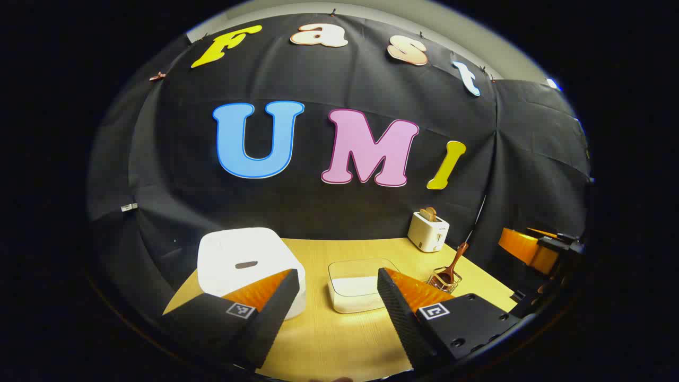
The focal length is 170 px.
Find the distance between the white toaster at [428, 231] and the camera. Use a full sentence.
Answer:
In camera coordinates, the white toaster at [428, 231] has a depth of 66.9 centimeters.
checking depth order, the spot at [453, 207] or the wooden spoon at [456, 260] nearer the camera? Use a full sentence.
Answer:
Comparing how far the spot at [453, 207] and the wooden spoon at [456, 260] are from the camera, the nearer is the wooden spoon at [456, 260].
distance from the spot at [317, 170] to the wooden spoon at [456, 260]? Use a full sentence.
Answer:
The spot at [317, 170] and the wooden spoon at [456, 260] sit about 59.0 centimeters from each other.
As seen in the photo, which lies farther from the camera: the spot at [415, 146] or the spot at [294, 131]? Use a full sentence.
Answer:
Seen from the camera, of the spot at [415, 146] and the spot at [294, 131] the further one is the spot at [415, 146].
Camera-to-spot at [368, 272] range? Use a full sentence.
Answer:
From the viewpoint of this photo, the spot at [368, 272] is 50.8 centimeters away.
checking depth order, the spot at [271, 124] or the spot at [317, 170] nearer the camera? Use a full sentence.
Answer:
Between the spot at [271, 124] and the spot at [317, 170], the lens is nearest to the spot at [271, 124].
